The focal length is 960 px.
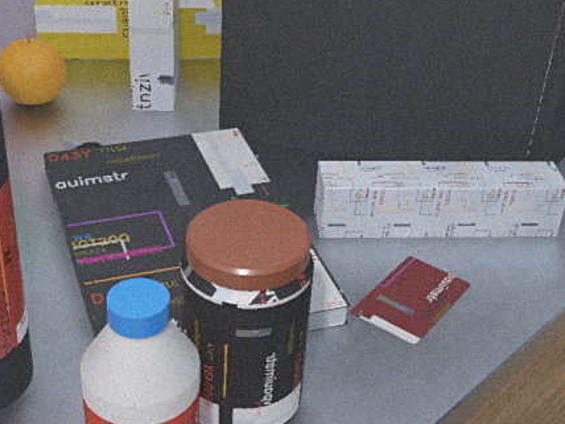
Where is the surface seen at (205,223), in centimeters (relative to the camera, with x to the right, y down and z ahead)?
(-4.3, 0.7, 54.0)

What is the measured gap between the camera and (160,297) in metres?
0.466

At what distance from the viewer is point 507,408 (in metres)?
1.604

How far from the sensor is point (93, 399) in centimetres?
47.5

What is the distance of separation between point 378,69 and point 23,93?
31.9 cm

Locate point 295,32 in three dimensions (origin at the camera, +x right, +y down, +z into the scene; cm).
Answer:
(1.0, -14.9, 79.9)

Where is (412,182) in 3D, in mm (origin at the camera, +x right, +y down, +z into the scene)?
(100, -22, 738)

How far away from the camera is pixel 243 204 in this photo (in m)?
0.558

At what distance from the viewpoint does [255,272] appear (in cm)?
50.9

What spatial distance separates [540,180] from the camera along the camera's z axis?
75.2 cm

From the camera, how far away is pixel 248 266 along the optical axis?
51.1 cm

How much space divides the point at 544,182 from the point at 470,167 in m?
0.058

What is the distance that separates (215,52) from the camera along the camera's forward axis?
990 mm

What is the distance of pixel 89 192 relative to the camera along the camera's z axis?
75.5 centimetres
